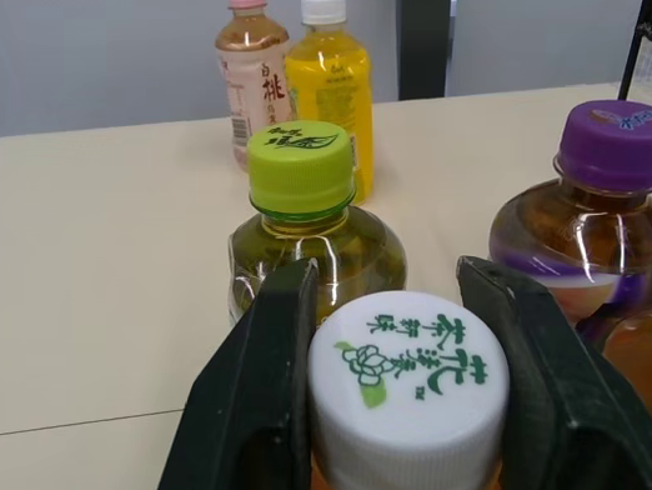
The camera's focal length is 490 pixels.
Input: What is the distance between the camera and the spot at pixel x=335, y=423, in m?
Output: 0.066 metres.
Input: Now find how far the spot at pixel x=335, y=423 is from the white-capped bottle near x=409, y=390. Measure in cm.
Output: 1.1 centimetres.
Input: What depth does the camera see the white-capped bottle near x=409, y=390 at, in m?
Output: 0.068 metres.
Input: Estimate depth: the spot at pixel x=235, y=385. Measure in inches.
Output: 2.5 inches.
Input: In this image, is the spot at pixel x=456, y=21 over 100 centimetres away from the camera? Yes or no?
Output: No.
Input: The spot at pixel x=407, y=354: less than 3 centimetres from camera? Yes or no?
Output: No.
